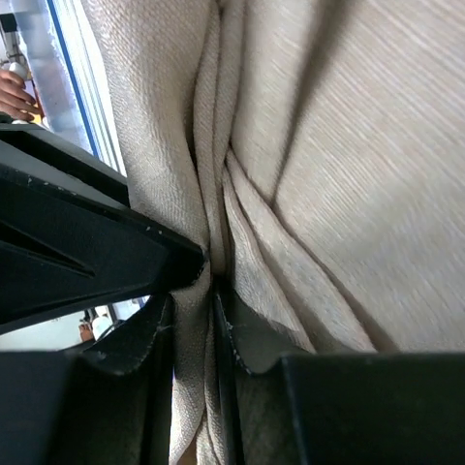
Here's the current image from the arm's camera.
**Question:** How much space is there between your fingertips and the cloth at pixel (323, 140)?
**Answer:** approx. 84 mm

